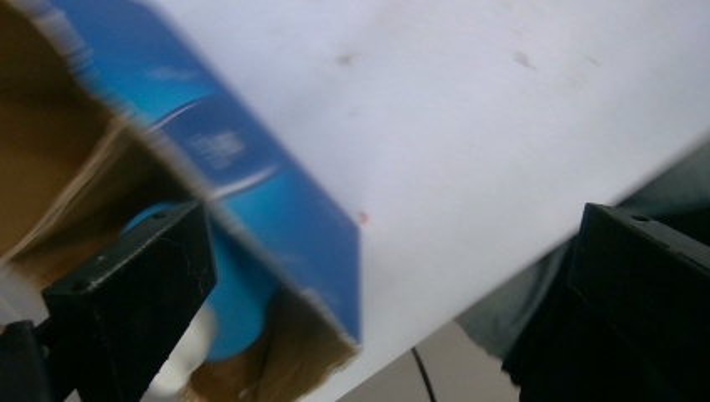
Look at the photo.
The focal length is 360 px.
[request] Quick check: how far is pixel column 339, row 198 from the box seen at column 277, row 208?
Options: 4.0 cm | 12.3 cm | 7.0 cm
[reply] 12.3 cm
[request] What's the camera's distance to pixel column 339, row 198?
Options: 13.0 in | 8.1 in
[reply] 13.0 in
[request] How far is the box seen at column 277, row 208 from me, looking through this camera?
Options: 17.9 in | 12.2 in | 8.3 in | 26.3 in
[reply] 8.3 in
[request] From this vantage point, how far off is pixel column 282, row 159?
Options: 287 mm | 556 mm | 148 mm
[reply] 287 mm
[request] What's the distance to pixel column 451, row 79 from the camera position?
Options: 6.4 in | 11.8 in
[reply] 11.8 in
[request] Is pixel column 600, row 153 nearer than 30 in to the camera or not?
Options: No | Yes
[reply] Yes
